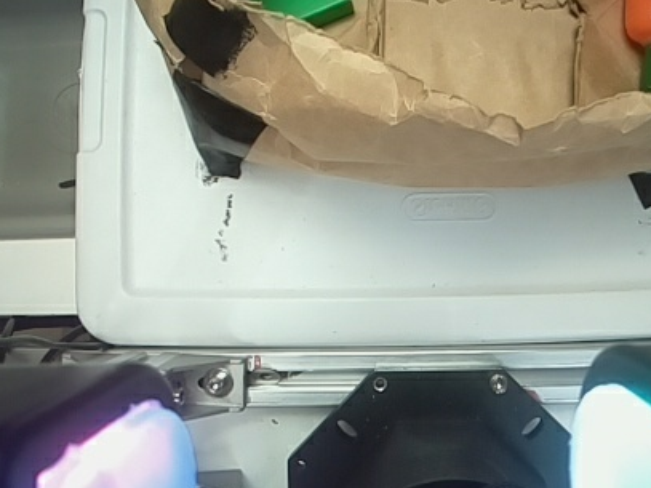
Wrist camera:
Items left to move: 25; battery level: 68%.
Is the surface at 109,122 less than 5 in from the camera? Answer: No.
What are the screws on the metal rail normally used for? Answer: They are normally used to fasten parts together.
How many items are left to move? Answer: 25 items
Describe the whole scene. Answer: A torn, crumpled brown paper or cardboard container is held with black tape on a white plastic surface, with green and orange objects partly visible at the top. Below the surface are a metal rail and a black angular bracket. Two dark gripper fingers with brightly glowing tips show at the bottom corners.
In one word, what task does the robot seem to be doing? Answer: Sorting
